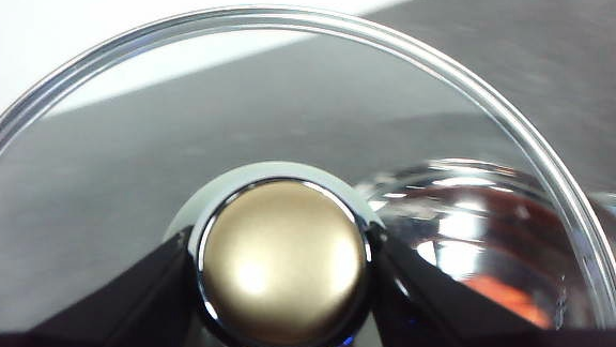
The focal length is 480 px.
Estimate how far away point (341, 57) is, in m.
0.785
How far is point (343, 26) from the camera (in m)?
0.187
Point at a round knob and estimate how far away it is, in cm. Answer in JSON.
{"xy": [285, 257], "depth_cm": 10.3}
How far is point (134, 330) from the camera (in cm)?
8.6
